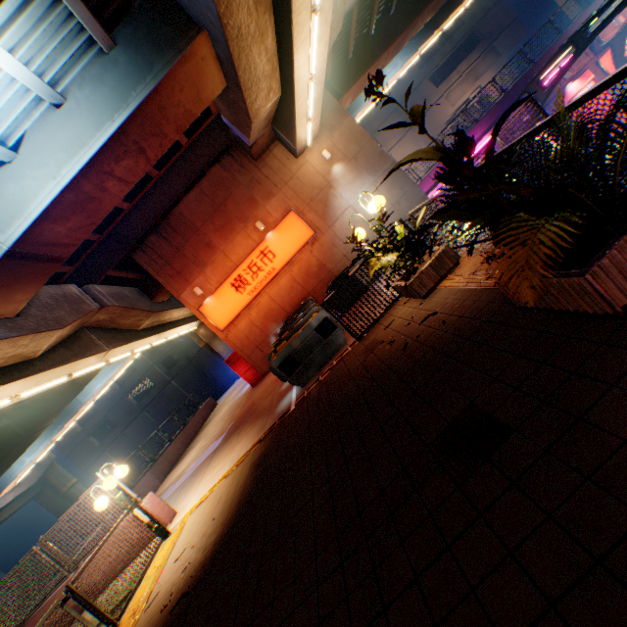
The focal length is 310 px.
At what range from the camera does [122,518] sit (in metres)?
7.35

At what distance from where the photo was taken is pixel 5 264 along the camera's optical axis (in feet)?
26.2

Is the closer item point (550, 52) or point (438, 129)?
point (550, 52)

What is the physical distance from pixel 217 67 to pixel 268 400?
390 inches

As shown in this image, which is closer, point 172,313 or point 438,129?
point 172,313

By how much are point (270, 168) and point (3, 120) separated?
985cm

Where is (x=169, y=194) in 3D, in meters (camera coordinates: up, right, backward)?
(5.75, -6.94, -15.16)

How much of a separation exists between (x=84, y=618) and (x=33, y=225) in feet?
27.6

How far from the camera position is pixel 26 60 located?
660 centimetres

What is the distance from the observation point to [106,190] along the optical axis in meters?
8.84

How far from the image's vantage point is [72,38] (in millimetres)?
6945

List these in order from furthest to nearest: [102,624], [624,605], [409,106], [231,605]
1. [409,106]
2. [102,624]
3. [231,605]
4. [624,605]

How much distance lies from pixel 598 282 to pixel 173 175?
16.8 m

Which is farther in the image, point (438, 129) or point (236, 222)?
point (438, 129)

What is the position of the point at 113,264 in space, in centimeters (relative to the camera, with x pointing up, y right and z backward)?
(242, -980, -1533)

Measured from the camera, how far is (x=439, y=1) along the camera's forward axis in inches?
743

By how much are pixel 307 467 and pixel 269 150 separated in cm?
1476

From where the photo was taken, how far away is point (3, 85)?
6.61m

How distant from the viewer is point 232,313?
1549 cm

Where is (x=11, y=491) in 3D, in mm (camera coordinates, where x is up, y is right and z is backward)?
(-14729, -25035, -25969)

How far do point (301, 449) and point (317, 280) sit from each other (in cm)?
1126

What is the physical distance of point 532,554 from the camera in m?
1.64

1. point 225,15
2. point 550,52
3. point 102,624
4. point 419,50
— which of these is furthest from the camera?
point 419,50
